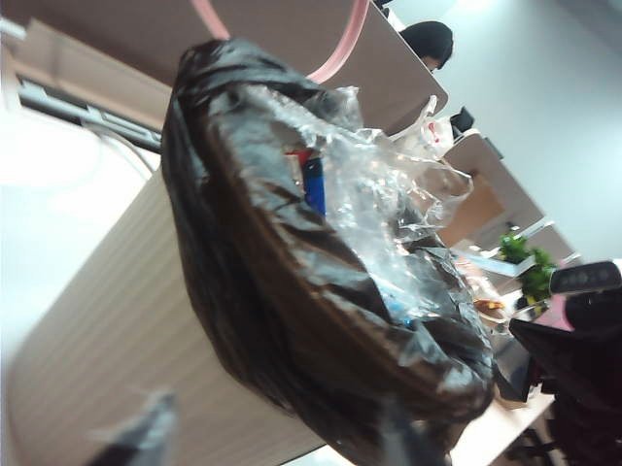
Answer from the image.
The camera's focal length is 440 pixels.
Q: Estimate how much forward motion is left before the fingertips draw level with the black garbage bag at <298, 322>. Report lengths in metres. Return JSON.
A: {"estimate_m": 0.066}
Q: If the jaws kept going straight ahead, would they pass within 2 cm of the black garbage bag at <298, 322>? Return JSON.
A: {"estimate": false}
